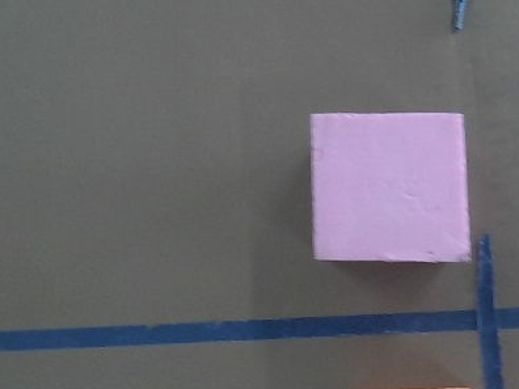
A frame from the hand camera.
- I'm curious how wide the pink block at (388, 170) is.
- About 0.062 m
